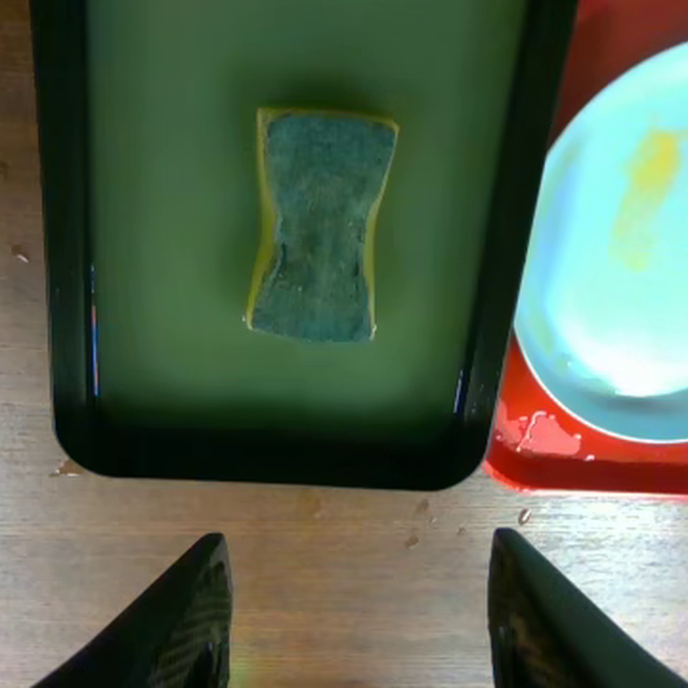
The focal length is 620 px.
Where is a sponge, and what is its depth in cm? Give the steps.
Position in the image: (322, 150)
Edge pixels: (314, 341), (329, 110)
Size in the image = √((329 − 314)² + (341 − 110)²) = 231 px
Real size ≈ 9.3 cm
Distance = focal length × real size ÷ size in the image = 620 × 9.3 ÷ 231 = 25.0 cm
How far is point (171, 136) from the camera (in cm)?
25.5
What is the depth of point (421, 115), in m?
0.262
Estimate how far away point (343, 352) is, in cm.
29.4
